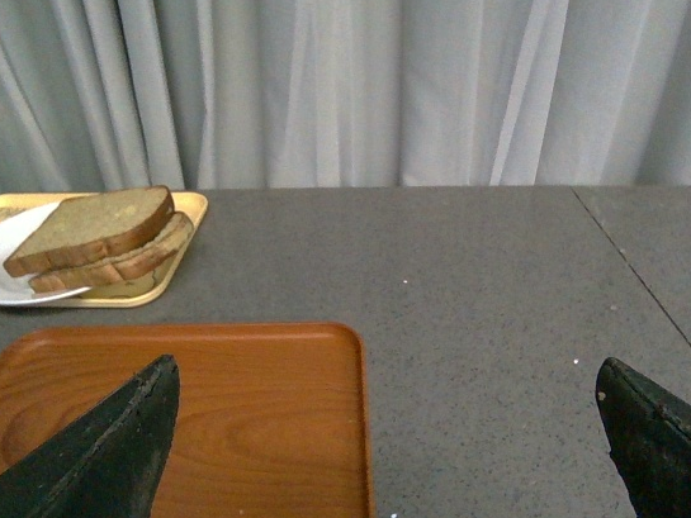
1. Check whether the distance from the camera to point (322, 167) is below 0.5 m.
nope
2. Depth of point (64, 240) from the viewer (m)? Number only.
0.46
